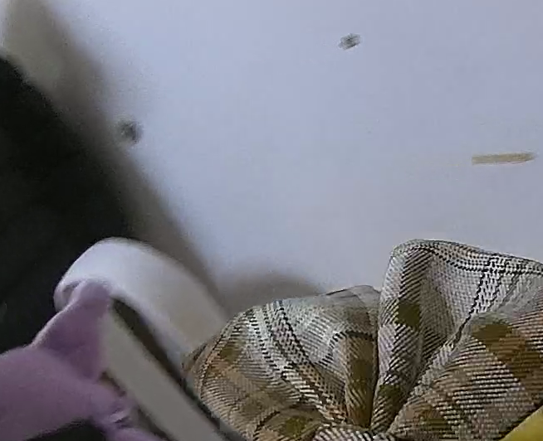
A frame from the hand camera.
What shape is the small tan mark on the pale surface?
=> A short, thin bar
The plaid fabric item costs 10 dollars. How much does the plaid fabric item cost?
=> The plaid fabric item costs 10 dollars.
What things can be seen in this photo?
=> A gathered plaid cloth, a purple object, a curved white band, a dark area at the left, a bit of something yellow and a pale marked surface are in view.
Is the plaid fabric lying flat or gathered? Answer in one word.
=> Gathered
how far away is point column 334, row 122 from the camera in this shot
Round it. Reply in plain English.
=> 55 cm, roughly.
